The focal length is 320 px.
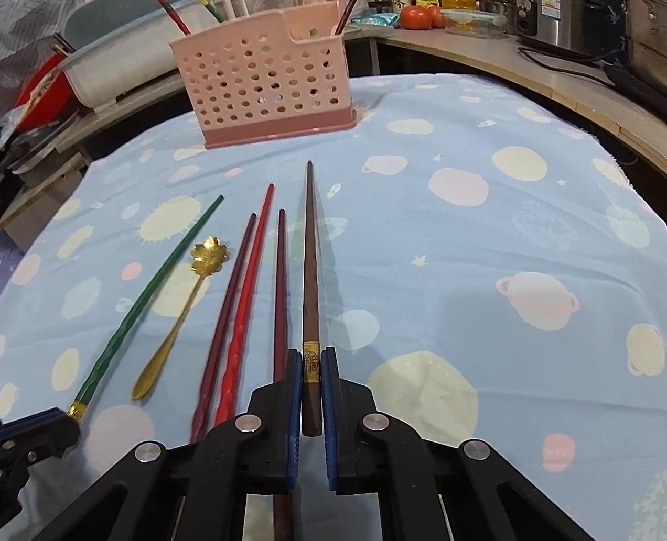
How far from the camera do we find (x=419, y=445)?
6.6cm

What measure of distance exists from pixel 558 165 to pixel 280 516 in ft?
1.102

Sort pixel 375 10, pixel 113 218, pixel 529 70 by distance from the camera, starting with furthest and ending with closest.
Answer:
pixel 375 10, pixel 529 70, pixel 113 218

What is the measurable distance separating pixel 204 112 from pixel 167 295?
248mm

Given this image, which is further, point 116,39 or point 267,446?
point 116,39

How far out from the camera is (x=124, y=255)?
0.238 meters

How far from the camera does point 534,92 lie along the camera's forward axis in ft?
1.209

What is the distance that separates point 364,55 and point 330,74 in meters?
0.517

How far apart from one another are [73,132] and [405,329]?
79.8 cm

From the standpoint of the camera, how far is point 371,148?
289mm

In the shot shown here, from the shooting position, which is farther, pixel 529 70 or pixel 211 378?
pixel 529 70

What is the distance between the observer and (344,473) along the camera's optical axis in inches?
2.42

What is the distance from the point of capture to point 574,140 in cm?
28.2

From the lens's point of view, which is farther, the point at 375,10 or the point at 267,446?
the point at 375,10

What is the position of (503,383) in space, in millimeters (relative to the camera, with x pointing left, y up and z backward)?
(-79, -51, -129)

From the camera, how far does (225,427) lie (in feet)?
0.232

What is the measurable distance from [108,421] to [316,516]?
12.7cm

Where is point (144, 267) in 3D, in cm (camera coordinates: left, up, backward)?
(14.6, 0.3, -22.2)

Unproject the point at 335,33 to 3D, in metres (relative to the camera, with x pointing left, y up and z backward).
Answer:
(-0.006, 0.254, -0.281)

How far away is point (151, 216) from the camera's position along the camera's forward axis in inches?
10.67

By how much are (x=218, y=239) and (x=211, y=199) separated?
7.6cm

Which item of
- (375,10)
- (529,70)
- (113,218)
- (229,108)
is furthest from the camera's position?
(375,10)

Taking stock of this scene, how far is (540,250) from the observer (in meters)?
0.179
